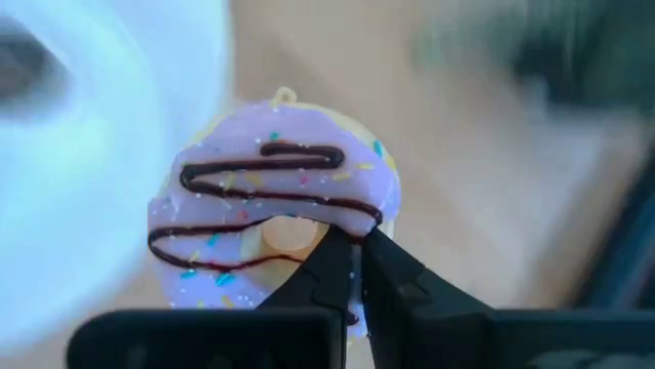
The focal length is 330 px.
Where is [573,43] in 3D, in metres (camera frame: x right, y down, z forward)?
(0.157, -0.087, 0.209)

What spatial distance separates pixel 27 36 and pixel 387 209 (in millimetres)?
214

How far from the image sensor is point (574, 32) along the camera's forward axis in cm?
20.4

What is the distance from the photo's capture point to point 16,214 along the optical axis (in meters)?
0.177

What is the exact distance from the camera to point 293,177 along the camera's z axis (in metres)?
0.093

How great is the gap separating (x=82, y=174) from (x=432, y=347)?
20.7 centimetres

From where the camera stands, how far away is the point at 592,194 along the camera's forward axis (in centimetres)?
27.1

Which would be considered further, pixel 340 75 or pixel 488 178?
pixel 488 178

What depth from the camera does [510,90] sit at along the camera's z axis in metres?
0.261

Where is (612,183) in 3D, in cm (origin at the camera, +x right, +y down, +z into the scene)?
(24.0, 0.2, 27.6)

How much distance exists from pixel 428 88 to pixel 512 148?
0.082 meters

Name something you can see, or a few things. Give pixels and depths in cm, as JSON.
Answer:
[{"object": "pink-iced donut", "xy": [268, 220], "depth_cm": 10.1}]

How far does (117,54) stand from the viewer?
18.4 cm

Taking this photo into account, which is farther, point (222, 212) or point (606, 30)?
point (606, 30)

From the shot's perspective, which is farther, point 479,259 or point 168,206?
point 479,259

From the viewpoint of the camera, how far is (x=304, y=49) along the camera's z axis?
0.226 meters

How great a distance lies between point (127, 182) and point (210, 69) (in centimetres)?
8.4

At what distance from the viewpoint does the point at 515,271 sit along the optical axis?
0.820 feet
